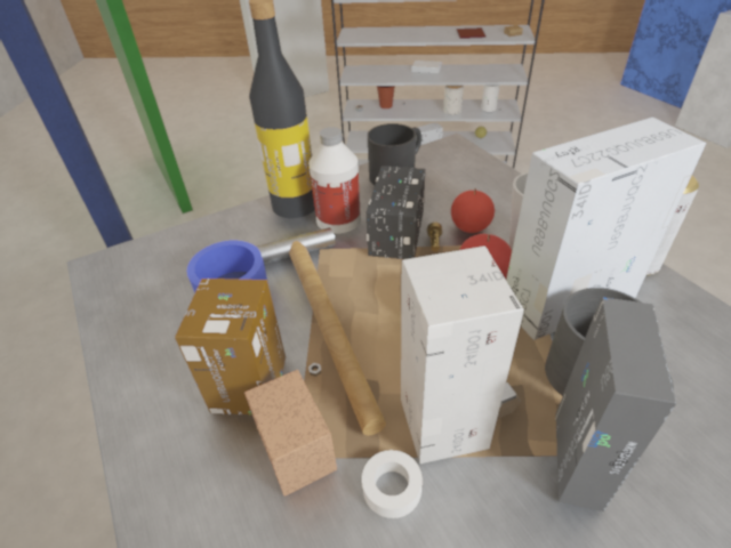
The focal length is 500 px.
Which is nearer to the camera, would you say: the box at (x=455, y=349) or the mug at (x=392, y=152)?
the box

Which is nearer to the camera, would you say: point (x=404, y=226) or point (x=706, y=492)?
point (x=706, y=492)

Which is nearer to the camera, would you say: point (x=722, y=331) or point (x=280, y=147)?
point (x=722, y=331)

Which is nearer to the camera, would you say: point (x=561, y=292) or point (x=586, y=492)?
point (x=586, y=492)

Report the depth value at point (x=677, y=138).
48.9 cm

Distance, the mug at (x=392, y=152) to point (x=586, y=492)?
54.3 cm

